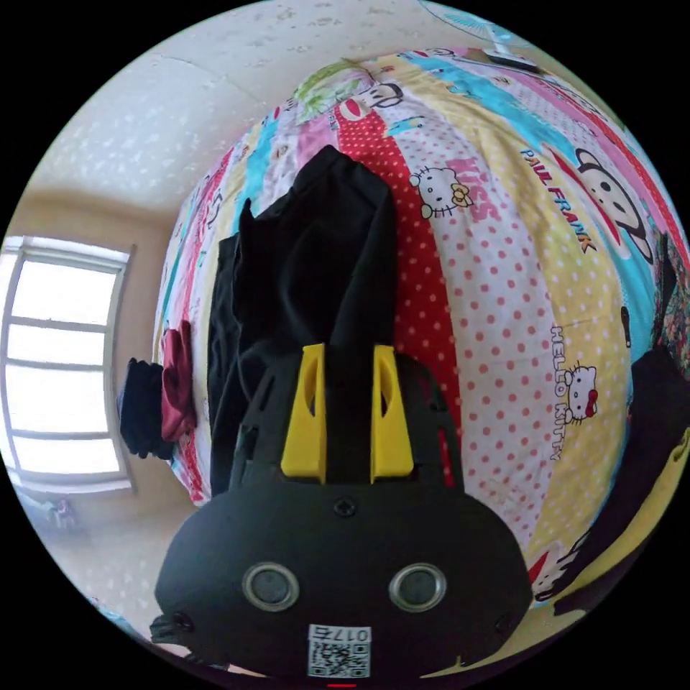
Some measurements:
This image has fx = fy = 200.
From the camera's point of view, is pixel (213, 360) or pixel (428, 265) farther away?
Pixel (213, 360).

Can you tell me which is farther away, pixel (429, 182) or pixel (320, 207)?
Pixel (320, 207).

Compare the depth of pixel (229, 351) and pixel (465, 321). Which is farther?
Pixel (229, 351).

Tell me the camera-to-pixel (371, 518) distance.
About 0.042 meters.

